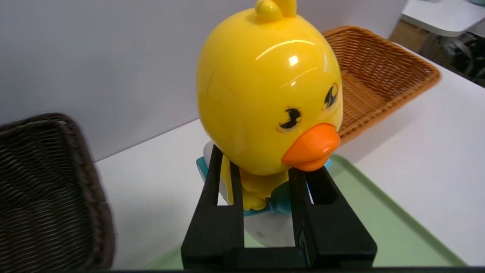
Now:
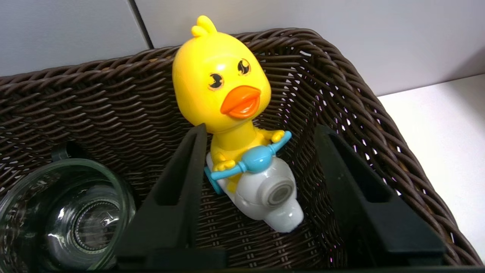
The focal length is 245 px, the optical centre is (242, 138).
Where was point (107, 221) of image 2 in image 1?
out of view
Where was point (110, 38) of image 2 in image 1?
out of view
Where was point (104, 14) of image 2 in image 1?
out of view
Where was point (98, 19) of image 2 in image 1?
out of view
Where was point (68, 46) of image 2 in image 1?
out of view
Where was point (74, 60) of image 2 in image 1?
out of view
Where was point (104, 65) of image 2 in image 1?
out of view
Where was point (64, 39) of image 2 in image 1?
out of view
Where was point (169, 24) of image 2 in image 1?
out of view
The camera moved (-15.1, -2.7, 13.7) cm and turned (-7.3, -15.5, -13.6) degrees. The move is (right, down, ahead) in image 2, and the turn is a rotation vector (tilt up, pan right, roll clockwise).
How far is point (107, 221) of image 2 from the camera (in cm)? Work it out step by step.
Same point in image 1: out of view, so can't triangulate
Depth: about 19.2 cm
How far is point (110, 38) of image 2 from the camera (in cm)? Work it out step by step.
Same point in image 1: out of view, so can't triangulate
Depth: about 16.4 cm
